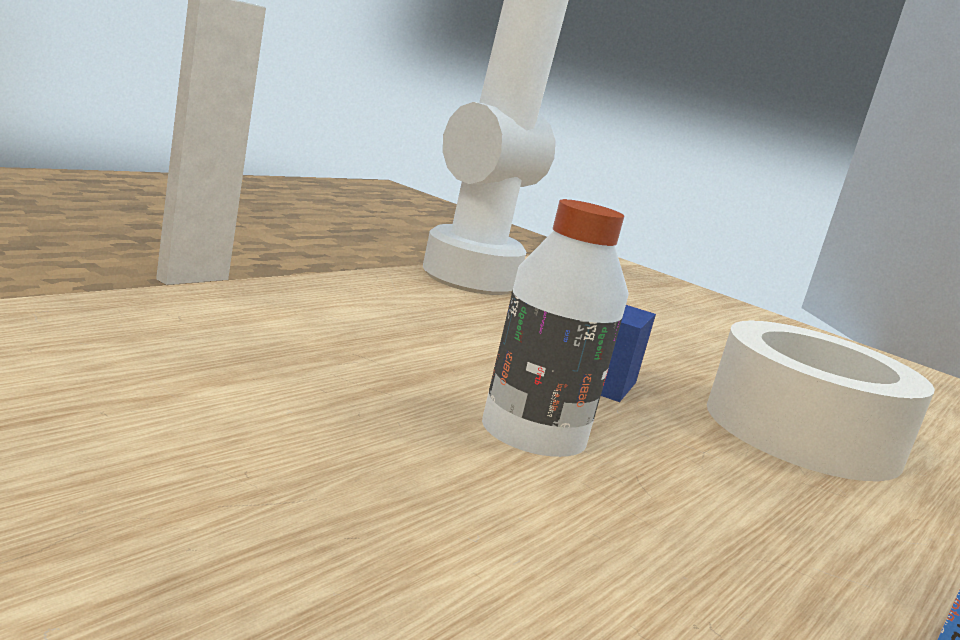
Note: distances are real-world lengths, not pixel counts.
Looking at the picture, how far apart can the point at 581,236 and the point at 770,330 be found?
19.4 cm

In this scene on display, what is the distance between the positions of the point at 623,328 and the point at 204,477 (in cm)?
24.6

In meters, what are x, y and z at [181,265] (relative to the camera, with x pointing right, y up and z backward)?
(-1.108, 0.202, -3.269)

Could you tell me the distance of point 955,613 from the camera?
31.7 centimetres

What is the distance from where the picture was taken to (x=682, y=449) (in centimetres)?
44.5

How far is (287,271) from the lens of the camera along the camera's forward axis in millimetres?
3762

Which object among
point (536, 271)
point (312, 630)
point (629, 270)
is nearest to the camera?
point (312, 630)

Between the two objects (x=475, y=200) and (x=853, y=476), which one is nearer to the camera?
(x=853, y=476)

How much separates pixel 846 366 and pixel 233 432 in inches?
14.23

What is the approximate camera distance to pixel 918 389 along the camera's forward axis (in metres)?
0.47

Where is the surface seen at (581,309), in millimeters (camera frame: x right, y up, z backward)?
(44, 5, -382)

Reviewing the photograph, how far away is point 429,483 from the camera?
1.159 feet

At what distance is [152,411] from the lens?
0.36 metres

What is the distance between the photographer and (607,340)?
0.39 m

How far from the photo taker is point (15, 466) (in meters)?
0.30

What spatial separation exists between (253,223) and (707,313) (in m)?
3.95

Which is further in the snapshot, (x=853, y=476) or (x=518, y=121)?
(x=518, y=121)
